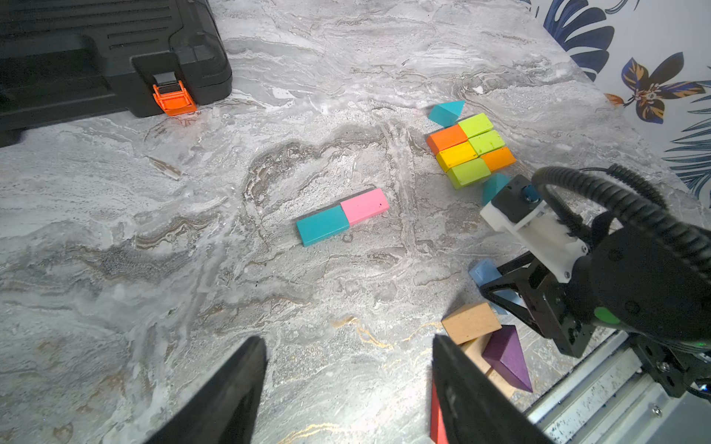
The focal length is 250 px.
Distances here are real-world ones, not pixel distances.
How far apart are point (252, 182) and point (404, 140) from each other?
23.2cm

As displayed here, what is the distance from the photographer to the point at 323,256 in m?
0.302

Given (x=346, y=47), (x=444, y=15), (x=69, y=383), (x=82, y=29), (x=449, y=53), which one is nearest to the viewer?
(x=69, y=383)

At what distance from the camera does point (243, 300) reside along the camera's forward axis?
27.1cm

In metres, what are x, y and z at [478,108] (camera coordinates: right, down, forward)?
(0.229, -0.169, 0.441)

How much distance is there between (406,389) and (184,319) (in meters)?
0.244

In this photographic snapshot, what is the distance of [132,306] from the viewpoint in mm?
253

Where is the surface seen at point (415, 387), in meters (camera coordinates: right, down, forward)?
(0.071, 0.180, 0.269)

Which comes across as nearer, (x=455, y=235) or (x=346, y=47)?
(x=455, y=235)

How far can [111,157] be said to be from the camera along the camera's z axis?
30.3 cm

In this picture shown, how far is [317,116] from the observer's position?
0.375 meters

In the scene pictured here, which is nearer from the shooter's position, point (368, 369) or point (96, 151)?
point (368, 369)

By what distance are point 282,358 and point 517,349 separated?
246 mm

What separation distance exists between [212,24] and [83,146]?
212 millimetres

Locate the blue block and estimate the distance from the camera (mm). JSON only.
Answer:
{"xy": [482, 271], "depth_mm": 325}

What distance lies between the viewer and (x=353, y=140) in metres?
0.372

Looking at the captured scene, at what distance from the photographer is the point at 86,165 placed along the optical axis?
295 mm

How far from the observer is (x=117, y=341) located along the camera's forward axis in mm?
241
